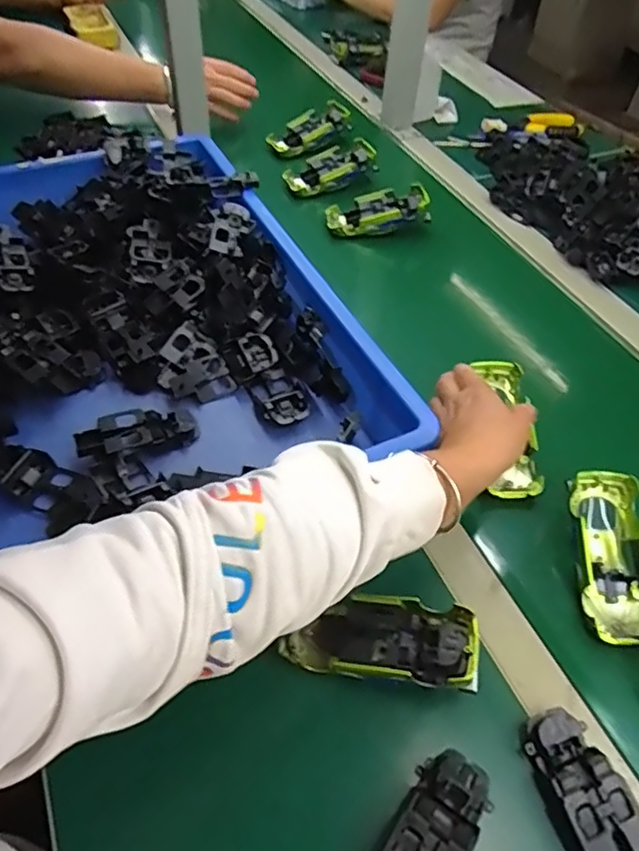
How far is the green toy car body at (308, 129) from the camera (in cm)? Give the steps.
Endpoints: (274, 154), (347, 108)
Physical span ~ 13.3 cm
Apparent span = sqrt((347 - 274)**2 + (154 - 108)**2) = 86 px
Focal length ~ 580 px
Depth = focal length * physical span / apparent span = 580 * 13.3 / 86 = 89.7 cm
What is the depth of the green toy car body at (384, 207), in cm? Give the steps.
Endpoints: (328, 229), (430, 197)
Physical span ~ 14.1 cm
Apparent span = sqrt((430 - 328)**2 + (229 - 197)**2) = 107 px
Depth = focal length * physical span / apparent span = 580 * 14.1 / 107 = 76.4 cm
